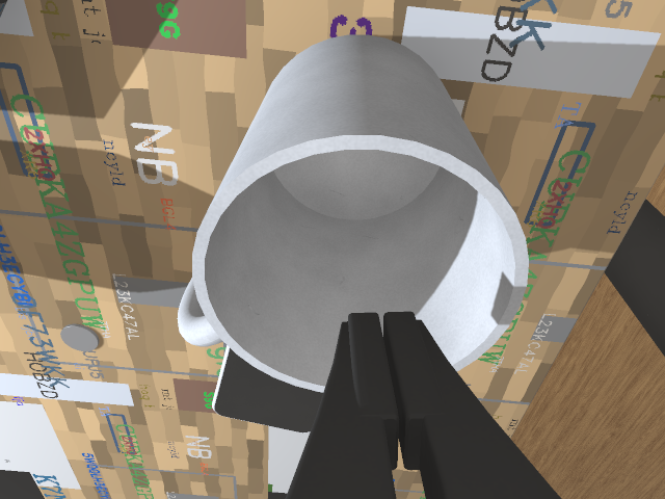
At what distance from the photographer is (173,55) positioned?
173 millimetres

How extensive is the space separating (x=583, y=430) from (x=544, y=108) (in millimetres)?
1813

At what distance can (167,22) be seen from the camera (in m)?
0.166

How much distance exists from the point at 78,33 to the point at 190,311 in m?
0.112

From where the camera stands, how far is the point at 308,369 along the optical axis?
0.443 ft

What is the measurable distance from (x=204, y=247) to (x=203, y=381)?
0.206 meters

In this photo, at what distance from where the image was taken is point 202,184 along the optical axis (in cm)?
20.5

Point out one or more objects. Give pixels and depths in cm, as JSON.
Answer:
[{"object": "mug", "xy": [353, 218], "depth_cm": 20.7}, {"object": "coin", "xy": [79, 337], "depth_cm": 26.3}]

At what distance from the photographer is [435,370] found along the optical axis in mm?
82

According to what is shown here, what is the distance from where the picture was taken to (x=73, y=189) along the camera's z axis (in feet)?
0.684

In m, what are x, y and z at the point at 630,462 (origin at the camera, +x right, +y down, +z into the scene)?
(1.138, 0.812, 1.739)

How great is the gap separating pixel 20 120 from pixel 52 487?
12.75 inches

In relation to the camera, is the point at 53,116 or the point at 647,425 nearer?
the point at 53,116

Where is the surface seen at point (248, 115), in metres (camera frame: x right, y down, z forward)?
(-0.034, -0.054, 0.185)

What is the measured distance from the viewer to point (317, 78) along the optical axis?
0.126 m

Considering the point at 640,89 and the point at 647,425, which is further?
the point at 647,425

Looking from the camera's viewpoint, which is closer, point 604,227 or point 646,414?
point 604,227

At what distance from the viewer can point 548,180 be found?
197 millimetres
